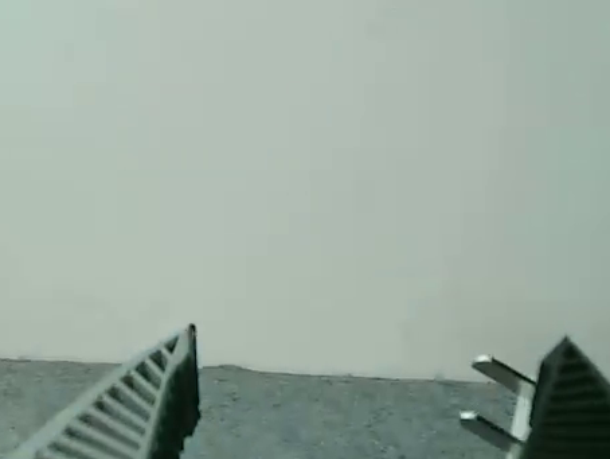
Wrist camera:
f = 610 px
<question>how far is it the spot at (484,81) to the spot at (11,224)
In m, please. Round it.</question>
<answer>My estimate is 0.41 m.</answer>
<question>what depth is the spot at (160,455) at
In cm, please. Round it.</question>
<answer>The spot at (160,455) sits about 9 cm away.</answer>
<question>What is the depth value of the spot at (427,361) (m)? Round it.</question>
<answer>The camera is 0.54 m from the spot at (427,361).</answer>
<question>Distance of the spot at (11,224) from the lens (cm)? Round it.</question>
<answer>The depth is 52 cm.</answer>
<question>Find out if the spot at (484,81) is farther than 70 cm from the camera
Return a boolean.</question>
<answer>false</answer>
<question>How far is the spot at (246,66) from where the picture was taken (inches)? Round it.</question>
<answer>Looks like 19 in.</answer>
